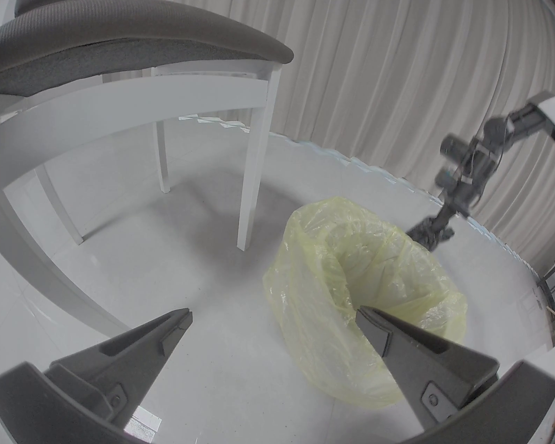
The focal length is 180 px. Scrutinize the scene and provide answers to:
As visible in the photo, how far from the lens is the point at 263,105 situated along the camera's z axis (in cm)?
24.0

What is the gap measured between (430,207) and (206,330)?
1.499m

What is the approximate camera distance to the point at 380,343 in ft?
0.210

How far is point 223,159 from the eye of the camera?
0.834 meters

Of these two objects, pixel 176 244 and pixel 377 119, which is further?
pixel 377 119

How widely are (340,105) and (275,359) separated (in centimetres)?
130.1

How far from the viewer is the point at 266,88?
22.3cm

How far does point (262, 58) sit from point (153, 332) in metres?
0.284

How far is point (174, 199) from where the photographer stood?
560 millimetres

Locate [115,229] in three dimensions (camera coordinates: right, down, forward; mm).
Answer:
(-476, 23, 413)

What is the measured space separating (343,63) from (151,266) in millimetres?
1386

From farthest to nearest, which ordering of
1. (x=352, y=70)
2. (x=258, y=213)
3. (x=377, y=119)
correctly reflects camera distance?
(x=377, y=119), (x=352, y=70), (x=258, y=213)

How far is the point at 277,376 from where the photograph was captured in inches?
11.00

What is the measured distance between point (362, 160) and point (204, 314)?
4.336ft

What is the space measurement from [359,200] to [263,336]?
2.429 ft

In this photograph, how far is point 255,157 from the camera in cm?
30.7

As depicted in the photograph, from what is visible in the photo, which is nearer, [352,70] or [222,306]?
[222,306]

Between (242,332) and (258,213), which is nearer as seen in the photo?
(242,332)

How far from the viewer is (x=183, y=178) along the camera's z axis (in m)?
0.655

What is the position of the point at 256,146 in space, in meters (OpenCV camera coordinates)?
(-0.036, -0.129, 0.294)

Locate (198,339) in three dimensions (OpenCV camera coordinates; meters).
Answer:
(-0.154, 0.234, 0.298)

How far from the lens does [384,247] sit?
0.292 m

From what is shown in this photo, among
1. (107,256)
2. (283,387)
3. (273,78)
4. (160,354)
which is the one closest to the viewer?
(160,354)
